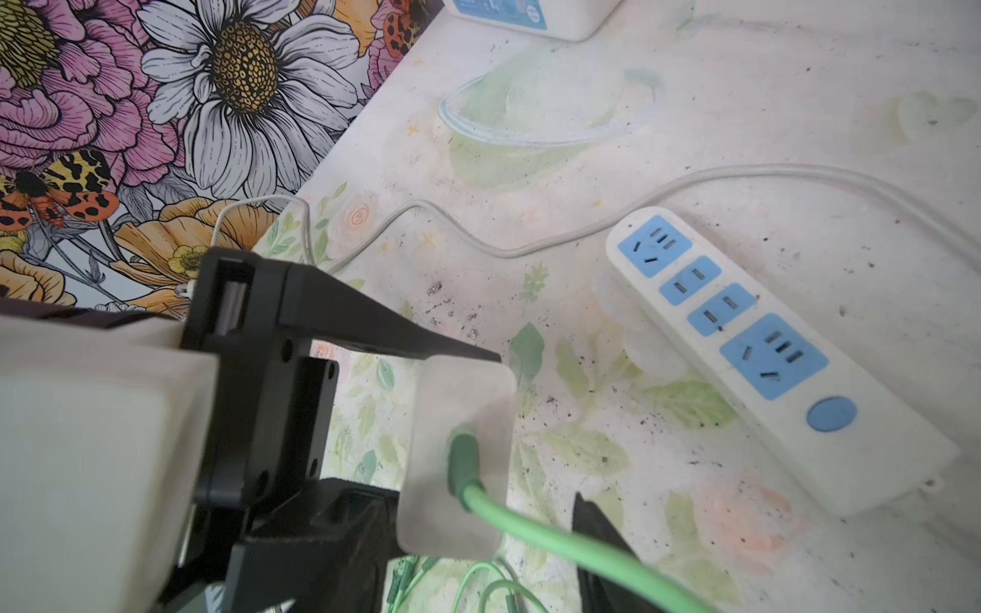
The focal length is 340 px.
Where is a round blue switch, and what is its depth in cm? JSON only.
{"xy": [833, 414], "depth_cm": 17.1}
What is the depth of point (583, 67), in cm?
36.3
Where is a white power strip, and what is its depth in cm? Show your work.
Location: (856, 445)
Opposite edges: (732, 405), (802, 320)
Apparent size = √((802 - 732)² + (405 - 320)²) = 110 px
True size ≈ 5.8 cm
Distance = focal length · true size / apparent size = 340 · 5.8 / 110 = 17.9 cm
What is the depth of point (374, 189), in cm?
46.1
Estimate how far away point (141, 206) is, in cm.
49.1
